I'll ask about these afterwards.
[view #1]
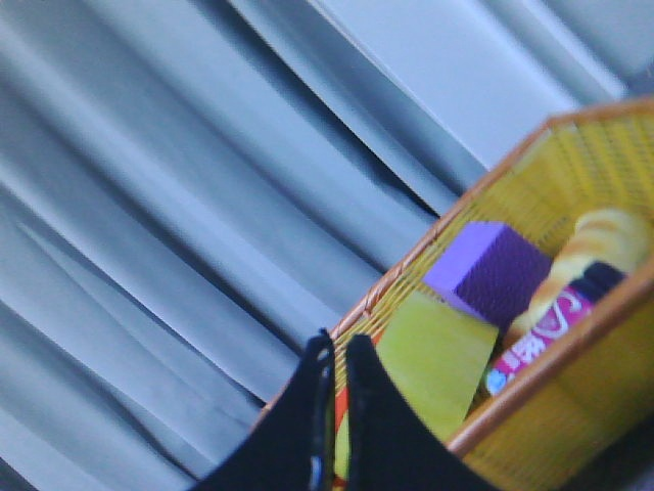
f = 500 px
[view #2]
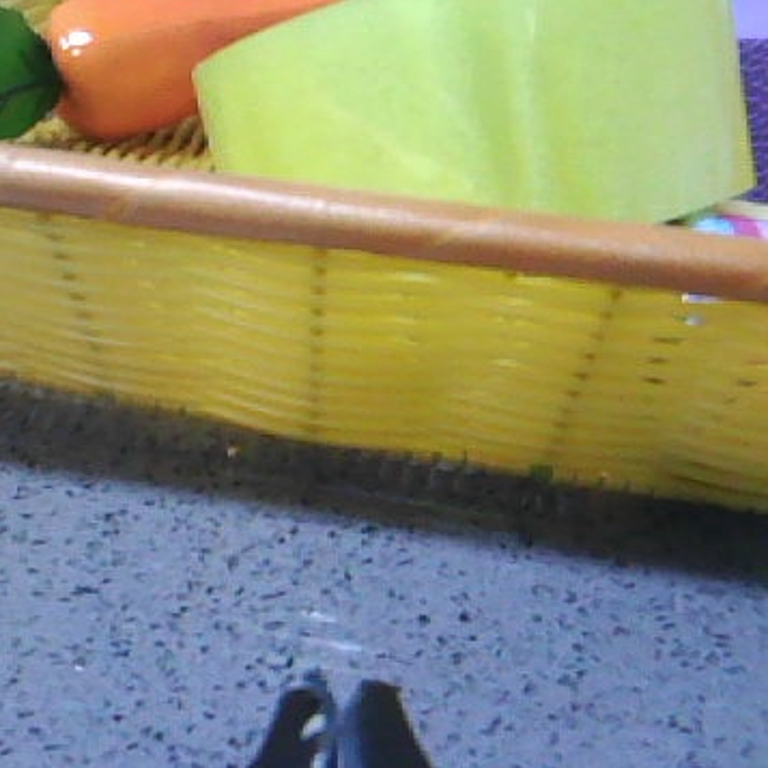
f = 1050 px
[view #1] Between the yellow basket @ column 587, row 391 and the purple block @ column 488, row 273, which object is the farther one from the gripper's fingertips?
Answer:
purple block
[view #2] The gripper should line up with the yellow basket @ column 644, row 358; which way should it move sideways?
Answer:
right
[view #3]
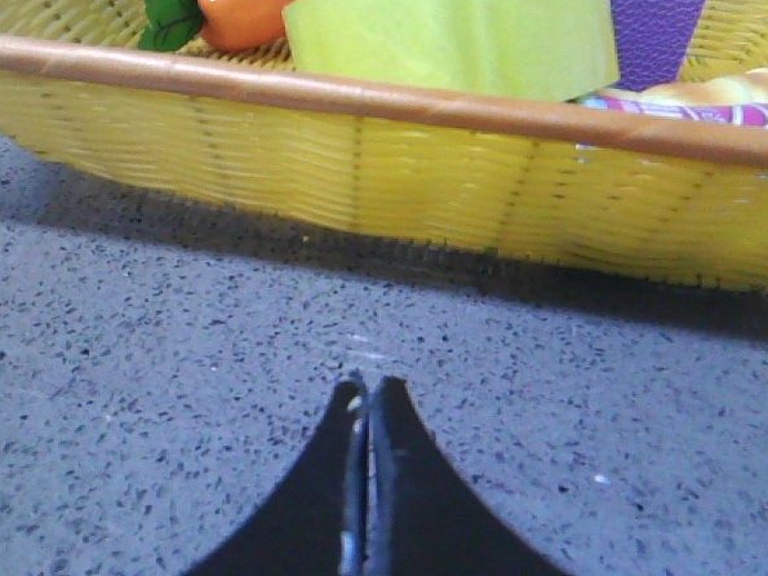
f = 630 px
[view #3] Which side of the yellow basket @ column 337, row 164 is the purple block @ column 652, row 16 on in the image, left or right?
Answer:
right
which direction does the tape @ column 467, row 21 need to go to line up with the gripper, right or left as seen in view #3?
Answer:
left
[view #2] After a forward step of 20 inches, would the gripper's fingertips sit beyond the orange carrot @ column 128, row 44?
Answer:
Yes.
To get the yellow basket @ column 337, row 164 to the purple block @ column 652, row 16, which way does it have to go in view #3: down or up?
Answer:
up
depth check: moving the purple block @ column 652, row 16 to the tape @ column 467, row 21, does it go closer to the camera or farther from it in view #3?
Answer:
closer
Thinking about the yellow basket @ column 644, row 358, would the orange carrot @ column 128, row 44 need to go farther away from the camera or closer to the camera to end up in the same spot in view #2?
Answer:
closer
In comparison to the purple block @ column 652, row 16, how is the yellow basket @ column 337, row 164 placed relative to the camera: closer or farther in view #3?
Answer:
closer
